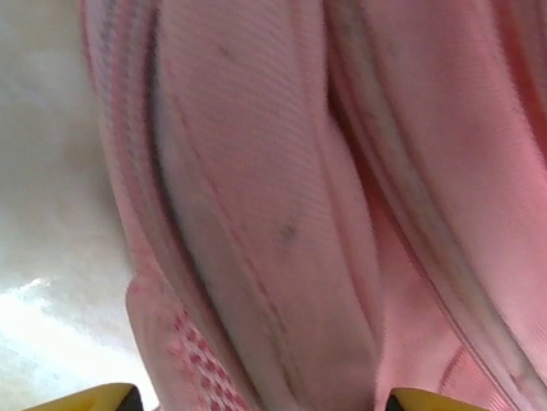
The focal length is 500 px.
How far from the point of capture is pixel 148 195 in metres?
0.091

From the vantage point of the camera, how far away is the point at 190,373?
0.343 feet

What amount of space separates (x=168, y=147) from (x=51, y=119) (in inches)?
1.85

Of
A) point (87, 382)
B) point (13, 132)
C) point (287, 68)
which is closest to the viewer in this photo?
point (287, 68)

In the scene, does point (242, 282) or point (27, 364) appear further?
point (27, 364)

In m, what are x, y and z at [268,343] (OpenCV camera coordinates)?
(-0.001, 0.025, 0.090)

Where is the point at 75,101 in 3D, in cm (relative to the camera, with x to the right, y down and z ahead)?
(-4.6, -2.4, 11.7)

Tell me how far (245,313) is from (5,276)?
7.0 cm

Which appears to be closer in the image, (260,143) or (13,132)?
(260,143)

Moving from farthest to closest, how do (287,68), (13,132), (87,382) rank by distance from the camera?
(87,382) → (13,132) → (287,68)

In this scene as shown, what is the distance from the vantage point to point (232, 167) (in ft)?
0.276

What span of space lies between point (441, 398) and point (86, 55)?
103 mm

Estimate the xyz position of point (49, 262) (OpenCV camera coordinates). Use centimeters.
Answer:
(-5.7, 1.4, 12.5)

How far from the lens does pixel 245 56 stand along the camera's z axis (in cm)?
8.1

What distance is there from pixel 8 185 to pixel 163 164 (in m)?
0.053

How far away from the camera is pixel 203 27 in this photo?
8.0 cm

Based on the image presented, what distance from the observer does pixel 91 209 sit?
12.5 centimetres

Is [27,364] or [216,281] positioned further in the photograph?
[27,364]

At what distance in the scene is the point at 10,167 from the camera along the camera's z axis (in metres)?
0.116

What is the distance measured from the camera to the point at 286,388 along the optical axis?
9.2 centimetres

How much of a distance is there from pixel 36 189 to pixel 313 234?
0.235 feet

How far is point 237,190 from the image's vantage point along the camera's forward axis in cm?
8.5
